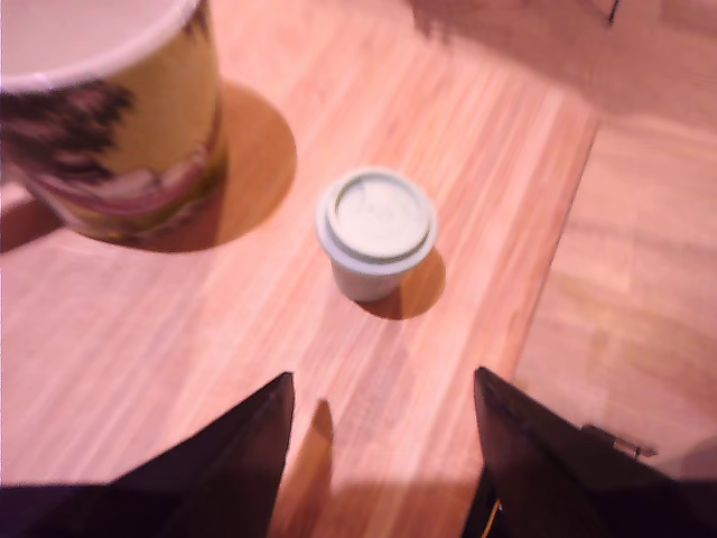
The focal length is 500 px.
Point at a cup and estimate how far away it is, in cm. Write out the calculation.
Position in the image: (376, 223)
Edges: (329, 188), (410, 269)
Apparent size = √((410 − 329)² + (269 − 188)²) = 115 px
Real size ≈ 3.4 cm
Distance = focal length × real size / apparent size = 500 × 3.4 / 115 = 14.8 cm
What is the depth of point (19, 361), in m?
0.16
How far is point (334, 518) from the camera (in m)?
0.15
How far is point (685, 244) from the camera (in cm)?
110.3
